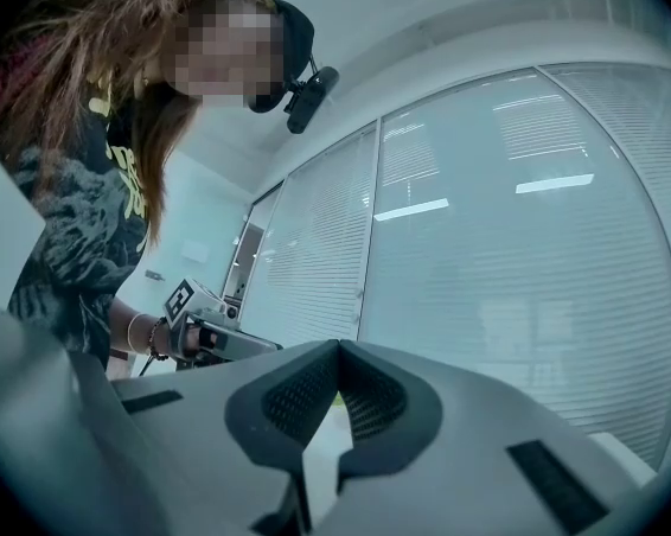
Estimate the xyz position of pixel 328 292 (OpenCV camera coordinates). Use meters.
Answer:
(-0.029, 0.108, 0.786)

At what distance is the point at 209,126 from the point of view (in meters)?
1.61

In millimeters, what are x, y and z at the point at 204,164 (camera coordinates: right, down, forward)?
(-1555, -1197, 1643)

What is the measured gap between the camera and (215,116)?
1639mm

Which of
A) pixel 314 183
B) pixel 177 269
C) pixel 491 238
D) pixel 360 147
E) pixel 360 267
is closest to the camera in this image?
pixel 491 238

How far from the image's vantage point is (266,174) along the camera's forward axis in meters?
2.14

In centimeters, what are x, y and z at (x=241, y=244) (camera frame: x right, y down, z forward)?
(-109.3, -25.9, 192.8)

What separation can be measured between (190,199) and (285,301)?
5.504 feet

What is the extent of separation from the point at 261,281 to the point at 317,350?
1297 millimetres

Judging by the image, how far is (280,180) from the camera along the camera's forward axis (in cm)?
169.0

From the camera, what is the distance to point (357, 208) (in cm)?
83.8

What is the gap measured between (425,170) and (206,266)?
205.2cm

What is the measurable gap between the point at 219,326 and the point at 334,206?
0.88 metres

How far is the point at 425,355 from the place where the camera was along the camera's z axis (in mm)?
464

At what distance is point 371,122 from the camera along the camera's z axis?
3.321ft

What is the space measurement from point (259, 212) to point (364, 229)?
1.71 metres

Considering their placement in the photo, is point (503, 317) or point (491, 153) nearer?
point (503, 317)

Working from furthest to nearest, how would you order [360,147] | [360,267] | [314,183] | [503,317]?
[314,183], [360,147], [360,267], [503,317]

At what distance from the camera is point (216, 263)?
172.9cm

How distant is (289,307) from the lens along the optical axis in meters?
0.95

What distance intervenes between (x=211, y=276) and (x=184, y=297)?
1841 millimetres

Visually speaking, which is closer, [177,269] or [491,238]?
[491,238]

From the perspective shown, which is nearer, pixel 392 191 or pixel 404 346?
pixel 404 346
